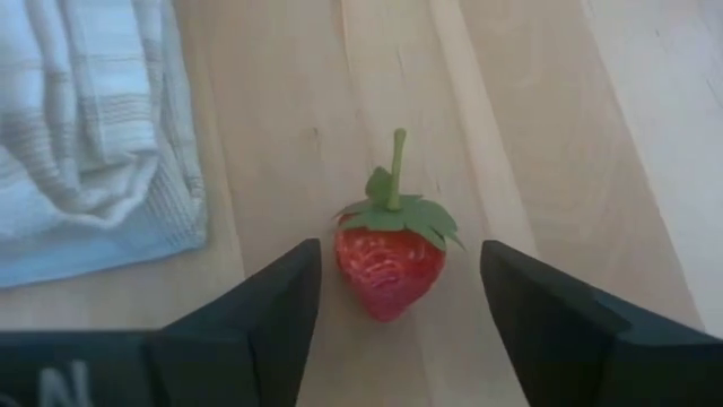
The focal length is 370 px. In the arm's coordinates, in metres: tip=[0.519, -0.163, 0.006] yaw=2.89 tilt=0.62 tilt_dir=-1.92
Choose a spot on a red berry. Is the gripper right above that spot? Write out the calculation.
Red berry: at (390, 261)
Spot straight below the gripper: (396, 266)
Gap right in the image ≈ -0.005 m
Gap up in the image ≈ -0.001 m
Image right, in the arm's axes = (cos(yaw), sin(yaw)) = (cos(2.89), sin(2.89)) = (-0.969, 0.249)
Image up, in the arm's axes = (-sin(yaw), cos(yaw)) = (-0.249, -0.969)
Move = gap right × image right + gap up × image up = -0.005 × (-0.969, 0.249) + (-0.001) × (-0.249, -0.969) = (0.005, 0.000) m
New position = tip + move = (0.519, -0.163) + (0.005, 0.000) = (0.524, -0.163) m
Distance to move = √(0.005² + 0.000²) = 0.005 m
Lined up (within 0.02 m)? 0.005 < 0.02, so yes
